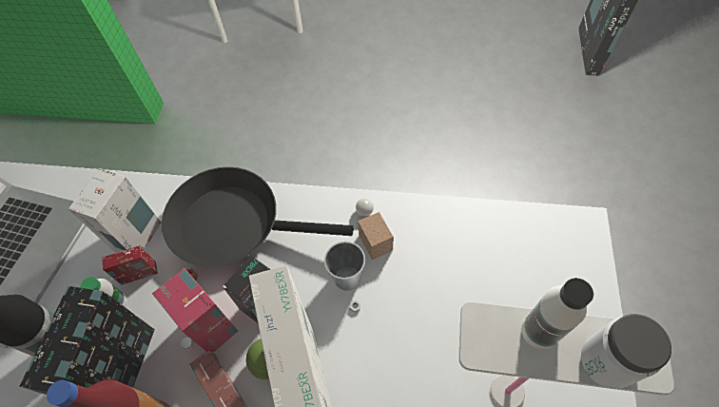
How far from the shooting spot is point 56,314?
2.552 feet

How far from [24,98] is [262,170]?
1109 mm

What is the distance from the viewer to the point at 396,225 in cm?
107.3

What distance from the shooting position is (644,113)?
220.0 centimetres

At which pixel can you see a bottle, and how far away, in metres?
(557, 314), 0.529 metres

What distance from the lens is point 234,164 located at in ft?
7.010

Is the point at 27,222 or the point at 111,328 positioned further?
the point at 27,222

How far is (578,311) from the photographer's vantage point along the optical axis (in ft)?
1.698

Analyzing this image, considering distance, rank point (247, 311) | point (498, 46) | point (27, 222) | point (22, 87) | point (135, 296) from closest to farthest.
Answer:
point (247, 311) → point (135, 296) → point (27, 222) → point (22, 87) → point (498, 46)

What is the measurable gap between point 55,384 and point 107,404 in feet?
0.291

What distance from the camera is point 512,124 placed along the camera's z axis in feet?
7.203

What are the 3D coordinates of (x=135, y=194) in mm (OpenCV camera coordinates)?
(-438, -18, 984)

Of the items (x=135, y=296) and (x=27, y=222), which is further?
(x=27, y=222)

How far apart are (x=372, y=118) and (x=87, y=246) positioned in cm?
141.0

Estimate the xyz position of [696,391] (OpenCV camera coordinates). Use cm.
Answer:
(110.2, 61.3, 161.0)

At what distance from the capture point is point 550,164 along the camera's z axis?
2.082m

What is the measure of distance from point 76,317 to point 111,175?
0.932 feet

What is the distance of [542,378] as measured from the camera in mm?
601

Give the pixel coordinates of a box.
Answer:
[129,265]
